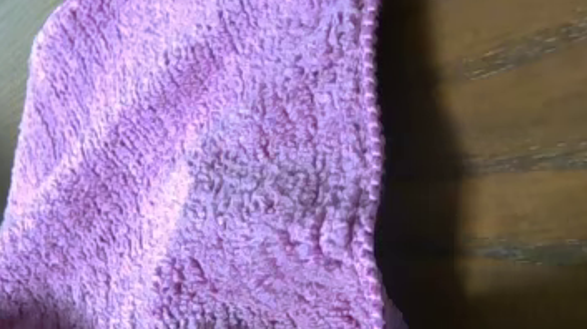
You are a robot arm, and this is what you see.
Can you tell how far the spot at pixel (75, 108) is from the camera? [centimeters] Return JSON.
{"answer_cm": 20.2}
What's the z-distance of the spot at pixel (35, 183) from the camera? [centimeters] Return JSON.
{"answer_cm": 20.8}
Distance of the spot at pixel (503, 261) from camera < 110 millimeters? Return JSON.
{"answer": true}
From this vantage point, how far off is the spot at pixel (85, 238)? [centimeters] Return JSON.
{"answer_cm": 18.6}
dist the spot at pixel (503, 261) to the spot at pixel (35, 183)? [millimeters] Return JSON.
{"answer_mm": 177}
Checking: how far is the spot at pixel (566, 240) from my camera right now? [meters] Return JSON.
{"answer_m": 0.076}
